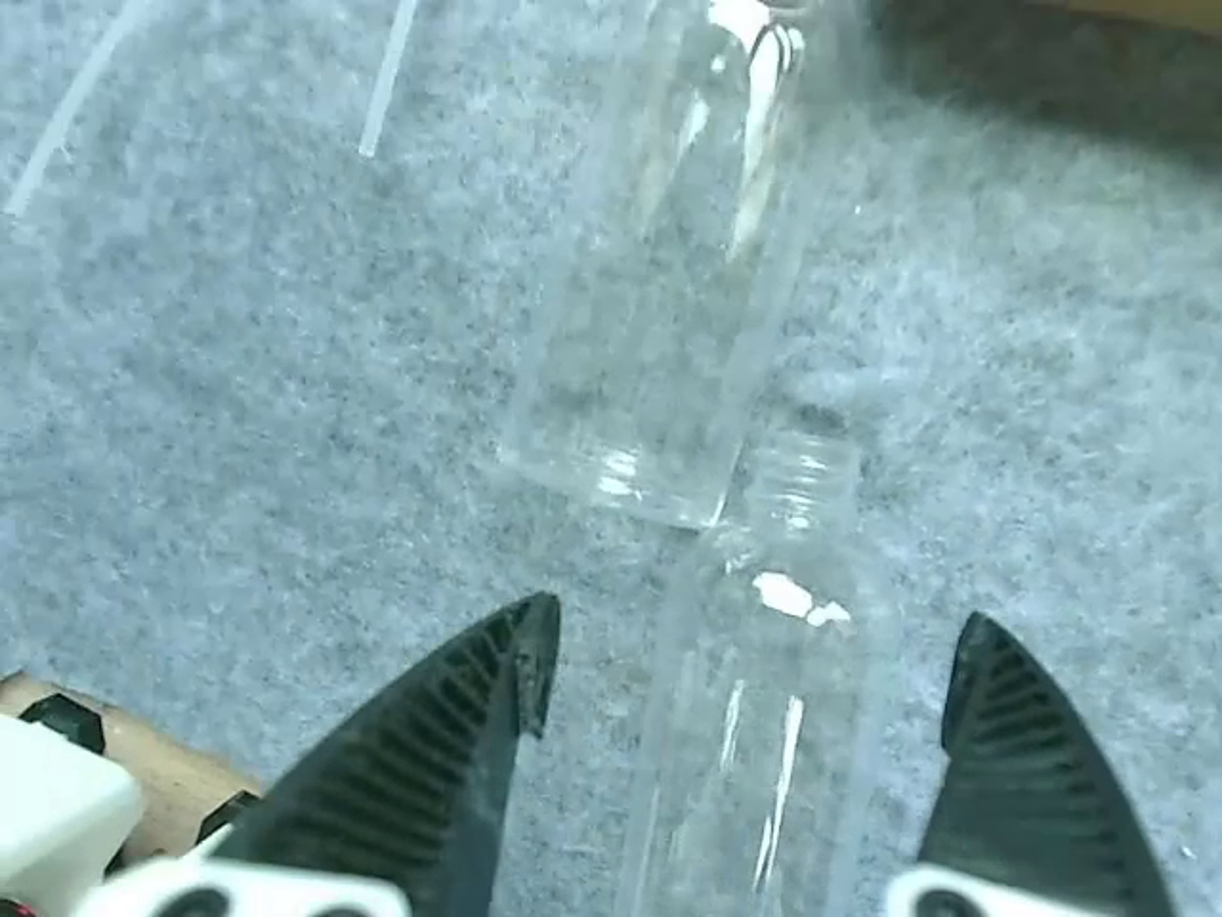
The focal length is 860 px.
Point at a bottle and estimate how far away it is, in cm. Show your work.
Pixel: (770, 692)
Edge pixels: (654, 666), (883, 702)
Span in pixels = sqrt((883 - 654)^2 + (702 - 666)^2) = 232 px
Real span ≈ 4.6 cm
Depth = focal length * real span / span in pixels = 860 * 4.6 / 232 = 17.1 cm
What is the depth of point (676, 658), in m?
0.18
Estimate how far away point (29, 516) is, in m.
0.20
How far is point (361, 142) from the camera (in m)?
0.18
